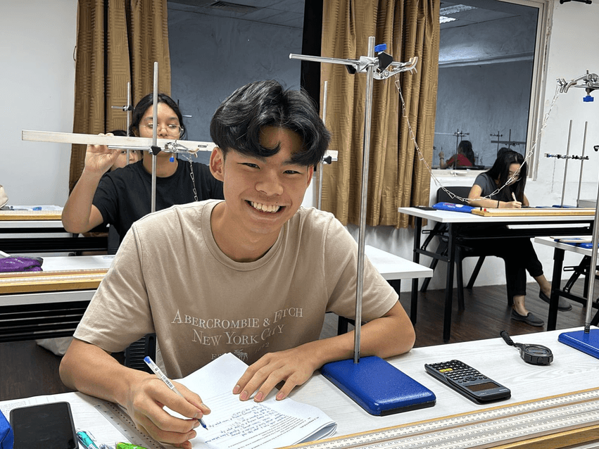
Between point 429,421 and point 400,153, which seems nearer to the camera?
point 429,421

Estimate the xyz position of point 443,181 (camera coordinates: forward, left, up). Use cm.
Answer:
(493, -127, 38)

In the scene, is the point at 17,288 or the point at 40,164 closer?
the point at 17,288

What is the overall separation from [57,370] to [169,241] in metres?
1.98

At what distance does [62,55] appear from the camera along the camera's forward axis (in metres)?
3.69

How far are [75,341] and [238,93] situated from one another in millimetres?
584

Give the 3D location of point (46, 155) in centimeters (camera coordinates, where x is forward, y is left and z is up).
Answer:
(374, 170, 47)

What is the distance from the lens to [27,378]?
105 inches

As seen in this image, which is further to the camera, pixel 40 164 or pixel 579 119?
pixel 579 119

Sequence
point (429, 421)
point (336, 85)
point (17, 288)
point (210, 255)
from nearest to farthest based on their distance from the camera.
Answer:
point (429, 421) → point (210, 255) → point (17, 288) → point (336, 85)

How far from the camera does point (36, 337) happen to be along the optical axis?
189 centimetres

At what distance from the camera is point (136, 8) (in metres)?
3.67

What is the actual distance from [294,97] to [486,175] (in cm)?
372

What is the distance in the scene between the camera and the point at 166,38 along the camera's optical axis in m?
3.80

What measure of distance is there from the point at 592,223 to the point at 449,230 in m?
1.52

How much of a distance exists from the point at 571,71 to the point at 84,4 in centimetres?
432

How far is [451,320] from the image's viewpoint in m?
3.94

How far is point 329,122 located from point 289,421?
11.7ft

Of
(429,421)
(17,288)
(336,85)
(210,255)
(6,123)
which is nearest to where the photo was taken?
(429,421)

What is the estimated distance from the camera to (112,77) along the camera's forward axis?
11.9ft

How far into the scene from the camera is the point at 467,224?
155 inches

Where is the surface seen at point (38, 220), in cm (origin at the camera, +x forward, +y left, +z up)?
(306, 144, 2)

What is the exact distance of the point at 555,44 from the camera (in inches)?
204
